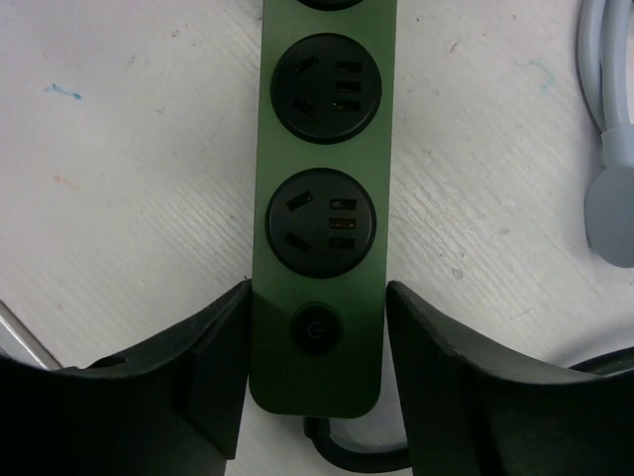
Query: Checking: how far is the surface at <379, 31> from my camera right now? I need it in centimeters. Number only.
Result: 12.9
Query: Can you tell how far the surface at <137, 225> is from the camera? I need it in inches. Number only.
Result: 6.4
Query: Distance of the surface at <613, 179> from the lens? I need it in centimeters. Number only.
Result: 13.7
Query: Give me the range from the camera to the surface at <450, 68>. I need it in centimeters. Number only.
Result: 15.5
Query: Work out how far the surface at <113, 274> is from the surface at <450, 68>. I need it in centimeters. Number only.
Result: 16.2
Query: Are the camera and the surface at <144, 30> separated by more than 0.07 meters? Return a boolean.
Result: True
